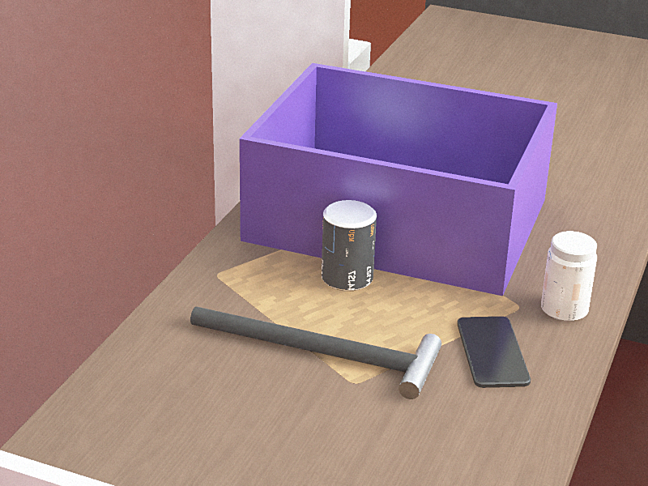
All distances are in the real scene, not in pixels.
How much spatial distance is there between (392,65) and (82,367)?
1.100 m

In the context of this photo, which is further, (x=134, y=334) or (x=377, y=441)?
(x=134, y=334)

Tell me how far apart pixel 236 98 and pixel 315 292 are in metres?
1.445

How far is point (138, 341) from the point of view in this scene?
165.3 centimetres

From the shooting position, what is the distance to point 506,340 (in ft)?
5.450

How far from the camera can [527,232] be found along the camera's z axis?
6.202 feet

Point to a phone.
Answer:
[492, 352]

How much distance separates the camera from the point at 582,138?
221.1 centimetres

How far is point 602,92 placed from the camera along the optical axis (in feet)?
7.814

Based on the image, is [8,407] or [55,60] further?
[55,60]

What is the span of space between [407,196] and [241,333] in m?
0.303

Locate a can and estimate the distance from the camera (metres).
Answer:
[348, 245], 1.726 metres

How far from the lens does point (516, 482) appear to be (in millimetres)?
1436

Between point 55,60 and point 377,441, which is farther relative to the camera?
point 55,60

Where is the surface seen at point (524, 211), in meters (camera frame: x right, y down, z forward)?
(0.289, -0.045, 1.812)

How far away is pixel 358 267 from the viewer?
5.731 feet

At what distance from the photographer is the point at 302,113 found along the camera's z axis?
2.002 m

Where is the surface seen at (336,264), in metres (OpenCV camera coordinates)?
(0.017, 0.030, 1.746)

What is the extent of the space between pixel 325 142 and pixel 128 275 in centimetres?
121.8
